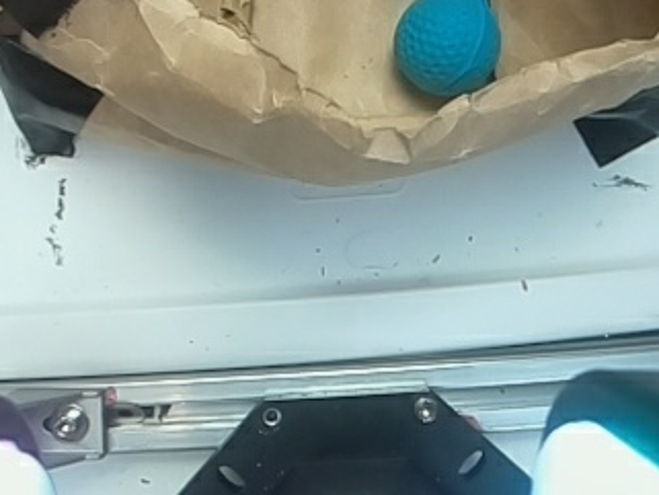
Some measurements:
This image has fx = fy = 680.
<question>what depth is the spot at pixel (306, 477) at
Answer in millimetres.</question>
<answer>260 mm</answer>
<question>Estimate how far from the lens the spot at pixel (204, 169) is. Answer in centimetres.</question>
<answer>28.5 cm</answer>
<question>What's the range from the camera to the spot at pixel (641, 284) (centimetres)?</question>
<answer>29.7 cm</answer>
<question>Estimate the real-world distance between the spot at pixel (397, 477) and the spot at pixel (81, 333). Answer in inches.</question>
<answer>5.6 in</answer>
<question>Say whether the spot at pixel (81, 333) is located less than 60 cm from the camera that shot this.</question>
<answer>Yes</answer>
